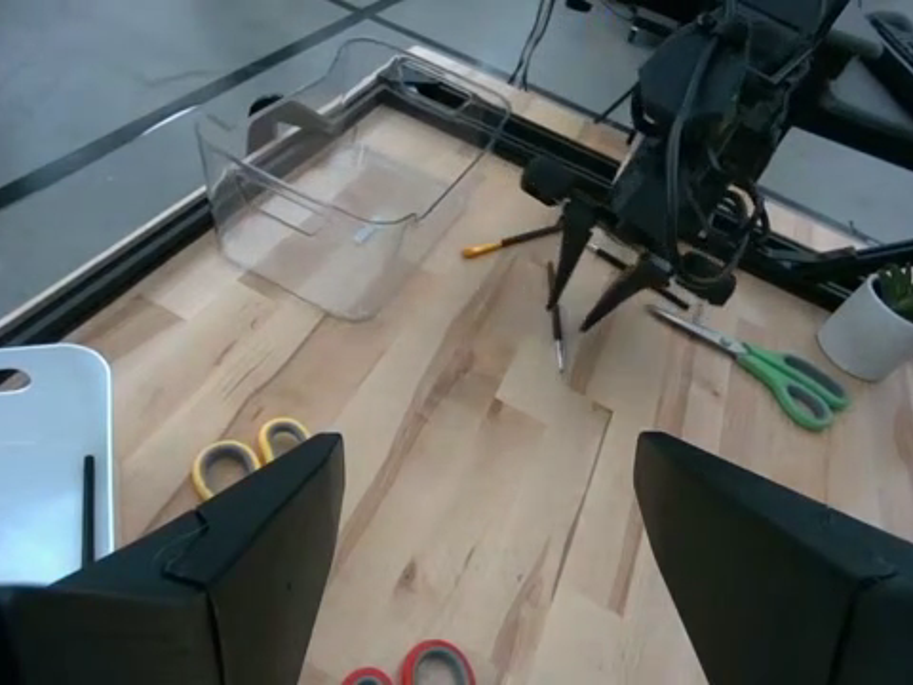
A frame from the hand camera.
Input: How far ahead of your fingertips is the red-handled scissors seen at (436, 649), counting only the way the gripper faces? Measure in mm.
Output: 160 millimetres
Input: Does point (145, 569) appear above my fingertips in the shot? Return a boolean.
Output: false
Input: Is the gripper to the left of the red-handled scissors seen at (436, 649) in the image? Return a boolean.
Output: false
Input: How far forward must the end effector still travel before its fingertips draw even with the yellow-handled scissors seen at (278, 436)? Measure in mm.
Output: 256 millimetres
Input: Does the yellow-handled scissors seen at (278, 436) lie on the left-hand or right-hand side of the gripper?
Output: left
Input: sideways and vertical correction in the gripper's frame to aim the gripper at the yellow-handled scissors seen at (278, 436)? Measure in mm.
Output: 114 millimetres left, then 133 millimetres down
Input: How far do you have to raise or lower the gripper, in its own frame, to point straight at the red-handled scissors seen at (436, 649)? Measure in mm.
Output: 211 millimetres down
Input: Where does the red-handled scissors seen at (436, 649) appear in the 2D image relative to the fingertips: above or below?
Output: below
